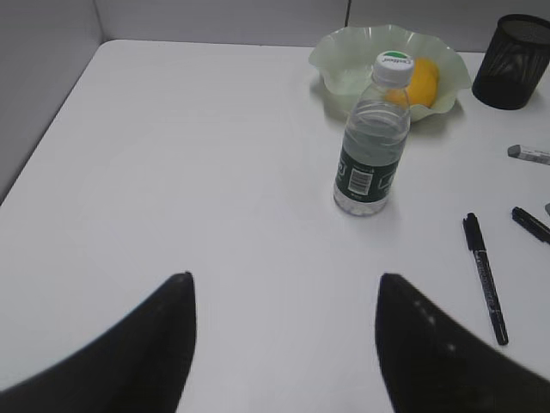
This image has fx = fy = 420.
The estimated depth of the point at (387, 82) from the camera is 35.4 cm.
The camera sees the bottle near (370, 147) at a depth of 38.9 cm.
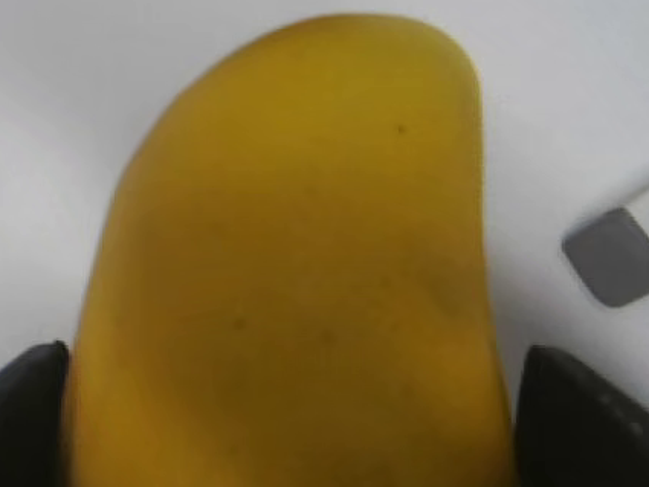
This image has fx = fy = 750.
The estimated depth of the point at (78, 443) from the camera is 9.3 cm.
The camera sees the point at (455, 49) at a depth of 14.6 cm.
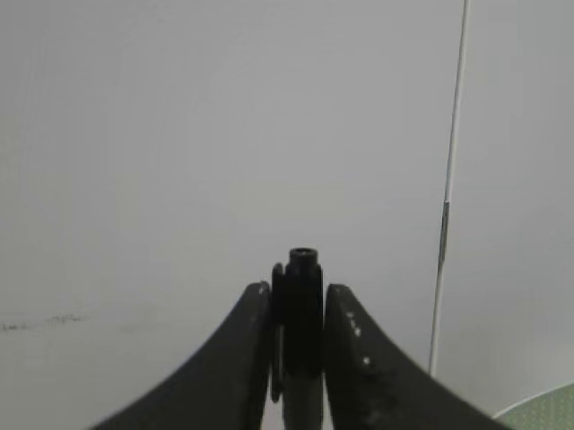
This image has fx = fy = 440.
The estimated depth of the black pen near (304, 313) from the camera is 11.0 cm.
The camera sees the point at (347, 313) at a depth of 9.8 cm.
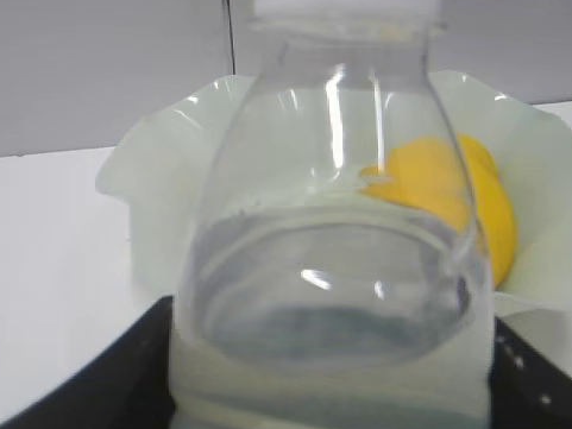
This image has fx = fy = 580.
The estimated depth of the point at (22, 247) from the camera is 29.5 cm.
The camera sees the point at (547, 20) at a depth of 37.8 cm.
